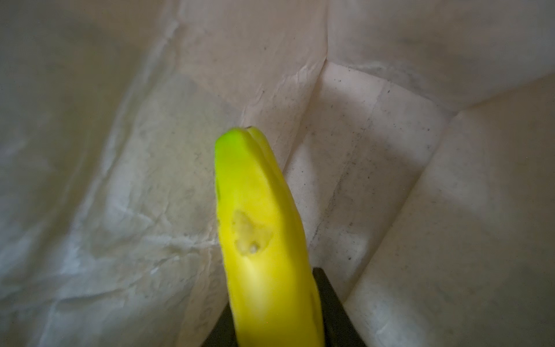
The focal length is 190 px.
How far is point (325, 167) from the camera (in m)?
0.17
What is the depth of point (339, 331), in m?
0.06
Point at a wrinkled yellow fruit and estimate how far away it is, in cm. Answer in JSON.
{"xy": [274, 298], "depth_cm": 5.8}
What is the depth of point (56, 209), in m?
0.05
